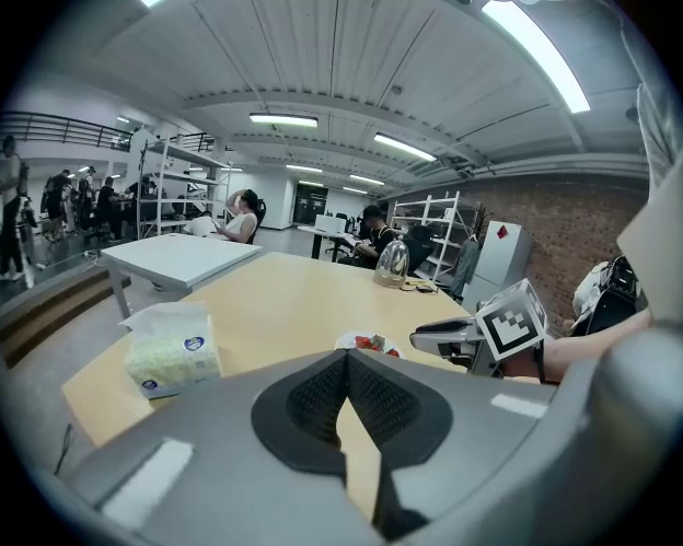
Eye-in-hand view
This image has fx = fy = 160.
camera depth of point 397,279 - 28.4 in.
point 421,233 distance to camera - 51.7 in.
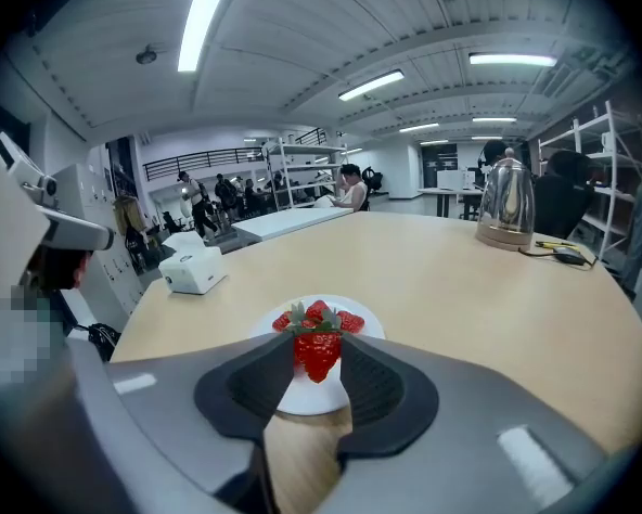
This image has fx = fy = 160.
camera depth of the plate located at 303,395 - 4.4 in.
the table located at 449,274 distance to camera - 9.2 in.
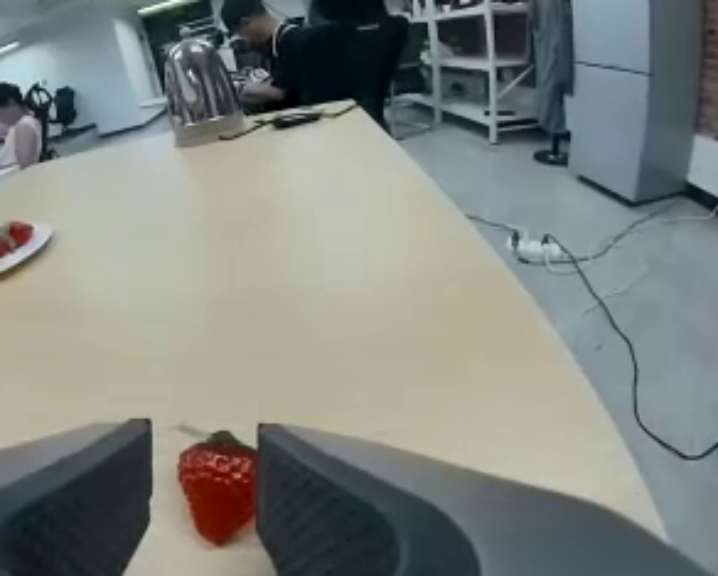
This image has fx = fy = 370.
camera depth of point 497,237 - 70.7 in.
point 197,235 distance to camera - 12.5 in.
